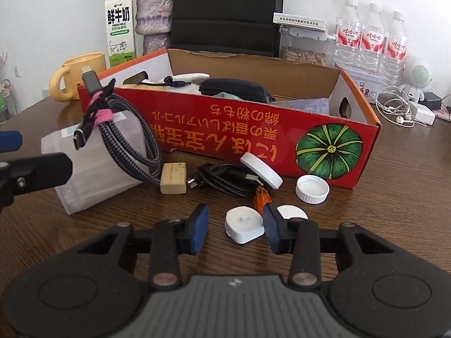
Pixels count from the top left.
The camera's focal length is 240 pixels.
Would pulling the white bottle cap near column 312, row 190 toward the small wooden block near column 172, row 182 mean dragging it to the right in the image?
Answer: no
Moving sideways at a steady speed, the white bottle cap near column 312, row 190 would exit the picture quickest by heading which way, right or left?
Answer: right
